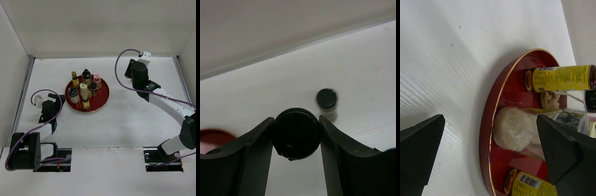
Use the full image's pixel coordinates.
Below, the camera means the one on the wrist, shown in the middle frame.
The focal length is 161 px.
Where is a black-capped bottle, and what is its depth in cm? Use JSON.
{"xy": [296, 133], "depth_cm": 12.8}
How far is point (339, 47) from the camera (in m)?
0.462
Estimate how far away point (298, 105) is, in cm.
41.2
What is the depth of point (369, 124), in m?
0.358
